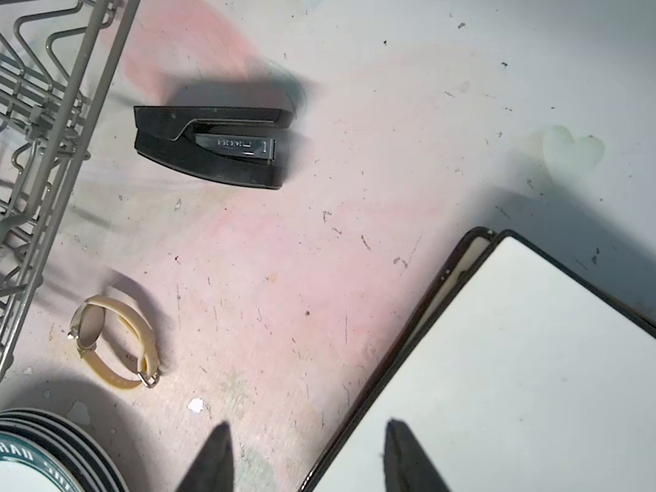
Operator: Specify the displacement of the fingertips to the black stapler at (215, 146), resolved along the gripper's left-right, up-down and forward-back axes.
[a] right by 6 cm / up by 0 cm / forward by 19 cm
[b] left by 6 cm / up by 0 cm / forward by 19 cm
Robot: b
